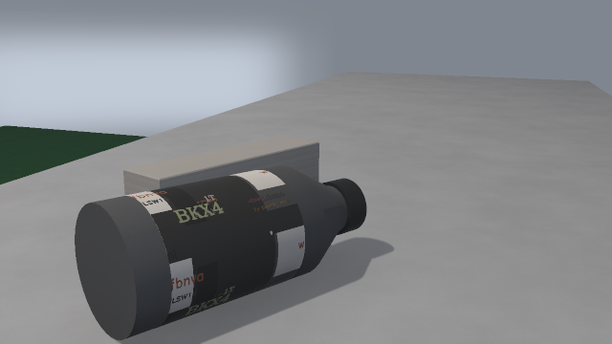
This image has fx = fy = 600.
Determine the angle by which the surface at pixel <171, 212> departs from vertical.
58 degrees
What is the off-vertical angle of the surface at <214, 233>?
31 degrees
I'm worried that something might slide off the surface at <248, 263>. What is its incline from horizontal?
87 degrees
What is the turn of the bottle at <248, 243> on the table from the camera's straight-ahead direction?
47 degrees
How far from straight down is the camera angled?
76 degrees
